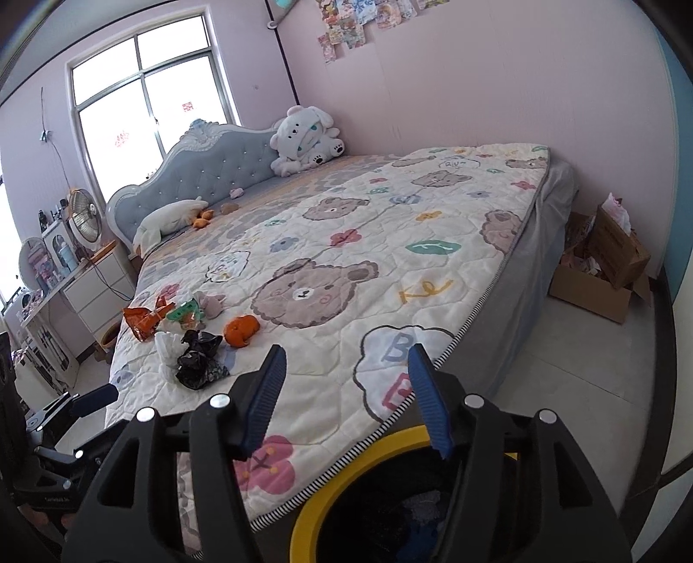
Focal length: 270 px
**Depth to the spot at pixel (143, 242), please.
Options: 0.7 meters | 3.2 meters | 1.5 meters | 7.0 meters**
1.5 meters

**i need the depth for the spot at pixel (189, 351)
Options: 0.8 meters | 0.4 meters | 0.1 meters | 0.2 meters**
0.4 meters

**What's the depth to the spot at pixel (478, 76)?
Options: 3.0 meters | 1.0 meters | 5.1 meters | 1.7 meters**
1.0 meters

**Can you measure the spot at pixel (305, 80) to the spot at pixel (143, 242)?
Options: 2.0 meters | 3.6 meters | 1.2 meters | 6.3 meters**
2.0 meters

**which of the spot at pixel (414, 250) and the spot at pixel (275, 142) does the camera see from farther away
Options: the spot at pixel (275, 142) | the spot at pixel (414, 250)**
the spot at pixel (275, 142)

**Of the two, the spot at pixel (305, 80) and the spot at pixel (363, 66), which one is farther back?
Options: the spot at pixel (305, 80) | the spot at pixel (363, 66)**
the spot at pixel (305, 80)

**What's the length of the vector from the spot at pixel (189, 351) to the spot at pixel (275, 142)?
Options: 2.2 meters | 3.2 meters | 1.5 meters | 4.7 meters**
2.2 meters

